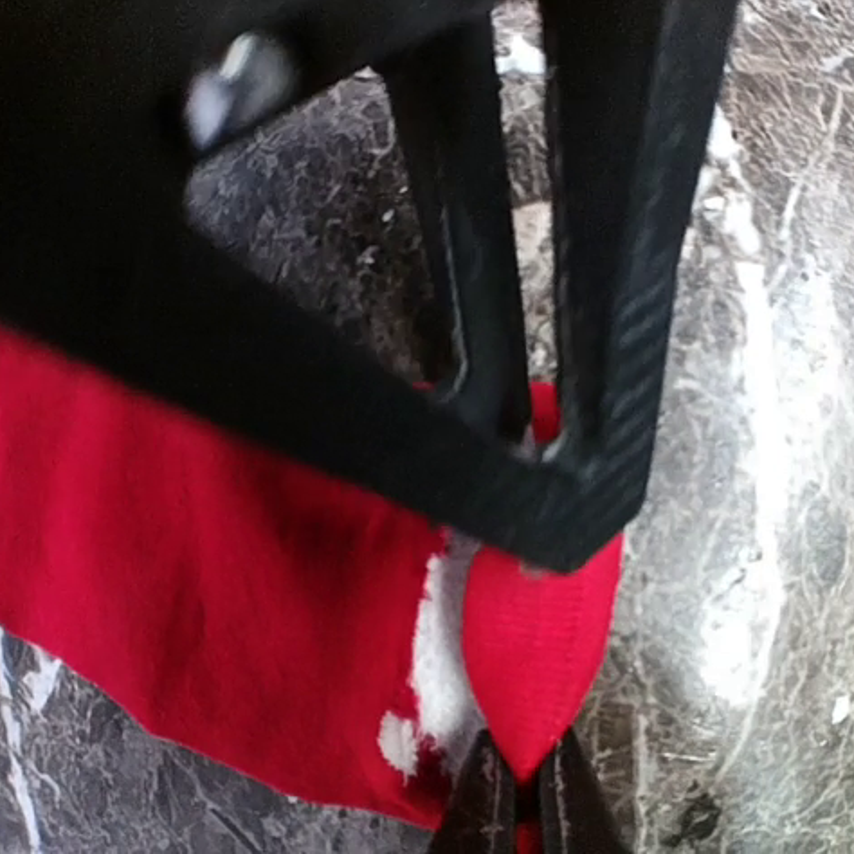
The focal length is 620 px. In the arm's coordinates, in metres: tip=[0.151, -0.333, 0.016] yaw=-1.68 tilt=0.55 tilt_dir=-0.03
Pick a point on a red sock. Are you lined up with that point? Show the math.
Red sock: at (188, 566)
Spot straight below the gripper: (528, 729)
Gap right in the picture ≈ -0.061 m
Gap up in the picture ≈ 0.027 m
Picture right, in the arm's axes = (cos(yaw), sin(yaw)) = (cos(-1.68), sin(-1.68)) = (-0.109, -0.994)
Picture up, in the arm's axes = (-sin(yaw), cos(yaw)) = (0.994, -0.109)
Move = gap right * picture right + gap up * picture up = -0.061 * (-0.109, -0.994) + 0.027 * (0.994, -0.109) = (0.033, 0.058) m
New position = tip + move = (0.151, -0.333) + (0.033, 0.058) = (0.184, -0.275) m
Distance to move = sqrt(0.033^2 + 0.058^2) = 0.067 m
Lined up (within 0.02 m)? 0.067 >= 0.02, so no
